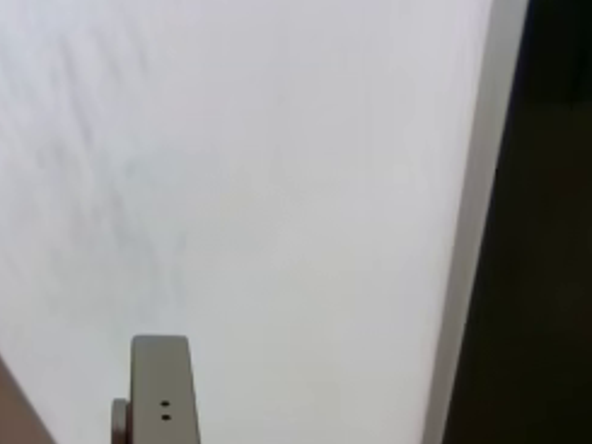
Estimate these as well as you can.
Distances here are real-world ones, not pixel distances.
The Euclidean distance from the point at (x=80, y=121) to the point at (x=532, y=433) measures 87 cm.
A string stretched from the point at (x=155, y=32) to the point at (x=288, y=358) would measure 32 cm.
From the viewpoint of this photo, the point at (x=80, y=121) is 45 cm away.
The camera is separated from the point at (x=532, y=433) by 111 cm.
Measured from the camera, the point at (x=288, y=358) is 63 cm away.
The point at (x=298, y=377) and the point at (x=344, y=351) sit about 6 cm from each other.
